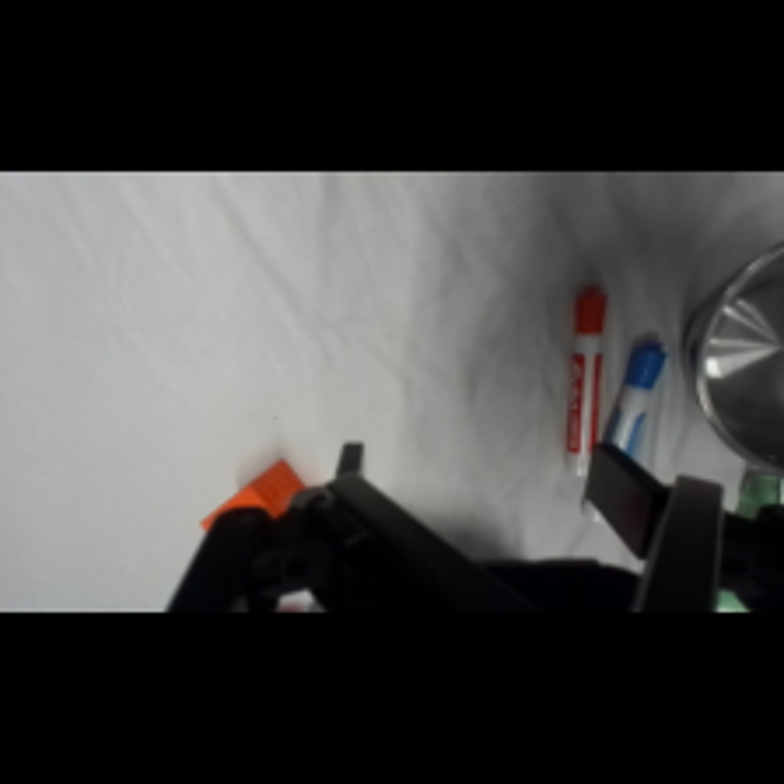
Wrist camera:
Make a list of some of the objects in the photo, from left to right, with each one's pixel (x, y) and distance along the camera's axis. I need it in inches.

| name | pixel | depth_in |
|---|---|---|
| orange box | [278, 484] | 13.1 |
| red marker | [589, 309] | 10.6 |
| blue marker | [624, 428] | 11.1 |
| silver metal pot | [736, 341] | 10.1 |

